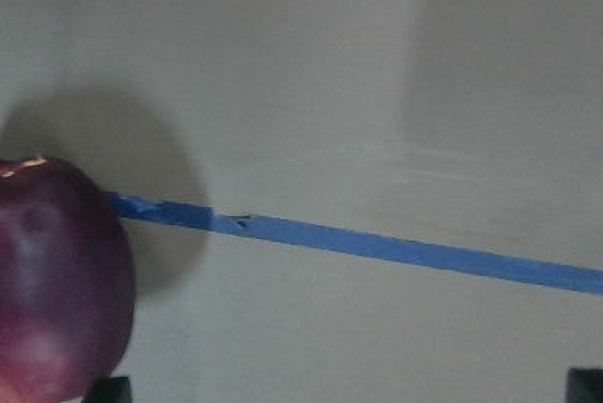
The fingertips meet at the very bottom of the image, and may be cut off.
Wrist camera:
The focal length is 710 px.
Question: by how far is the red apple near column 16, row 268 above or below the gripper axis in the wrist cam image
Reply in plain English.
Answer: Move 8 millimeters up.

Question: how far in front of the tool tip is the red apple near column 16, row 268, along the approach
Reply in plain English.
Answer: 63 millimeters in the pointing direction.

Question: How far to the side of the end effector does the red apple near column 16, row 268 lie? Reply in plain English.
Answer: About 98 millimeters left, I think.

